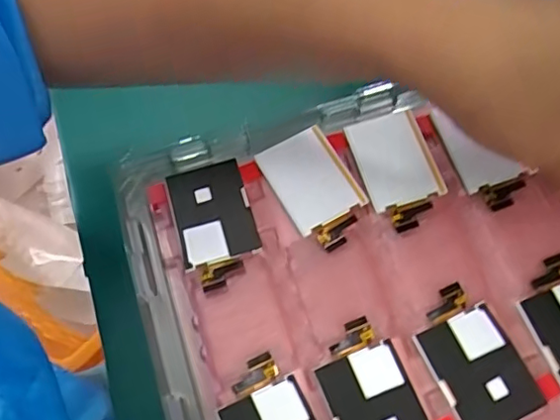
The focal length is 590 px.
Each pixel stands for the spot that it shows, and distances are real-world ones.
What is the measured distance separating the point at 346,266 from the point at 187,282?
71mm

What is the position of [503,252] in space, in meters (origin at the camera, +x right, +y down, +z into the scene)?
(0.098, 0.019, 0.260)

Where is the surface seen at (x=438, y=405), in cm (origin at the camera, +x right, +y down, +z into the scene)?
(6.5, 8.0, 24.1)

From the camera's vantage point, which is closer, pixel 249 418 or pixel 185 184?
pixel 249 418

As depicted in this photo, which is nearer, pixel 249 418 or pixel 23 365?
pixel 249 418

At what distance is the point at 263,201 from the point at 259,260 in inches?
1.13

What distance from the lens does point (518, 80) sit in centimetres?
18.6

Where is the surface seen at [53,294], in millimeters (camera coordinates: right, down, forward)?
(-319, 119, 831)

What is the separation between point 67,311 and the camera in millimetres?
818

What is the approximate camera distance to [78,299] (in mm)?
825

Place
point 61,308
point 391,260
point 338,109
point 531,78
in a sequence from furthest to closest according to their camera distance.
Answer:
point 61,308 > point 338,109 > point 391,260 > point 531,78

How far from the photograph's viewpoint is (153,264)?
0.267 metres

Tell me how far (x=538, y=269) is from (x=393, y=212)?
67 millimetres

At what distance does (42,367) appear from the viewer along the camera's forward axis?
278 mm

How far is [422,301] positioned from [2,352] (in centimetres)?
18.2

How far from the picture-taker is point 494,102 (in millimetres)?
190

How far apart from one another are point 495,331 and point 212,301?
0.119 metres

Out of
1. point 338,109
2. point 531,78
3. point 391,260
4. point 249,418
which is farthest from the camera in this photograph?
point 338,109

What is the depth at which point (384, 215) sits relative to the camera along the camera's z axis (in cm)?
26.6

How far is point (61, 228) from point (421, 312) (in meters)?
0.738

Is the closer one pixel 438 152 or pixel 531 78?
pixel 531 78

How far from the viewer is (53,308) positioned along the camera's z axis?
821 mm

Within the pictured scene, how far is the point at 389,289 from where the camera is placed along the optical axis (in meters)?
0.257
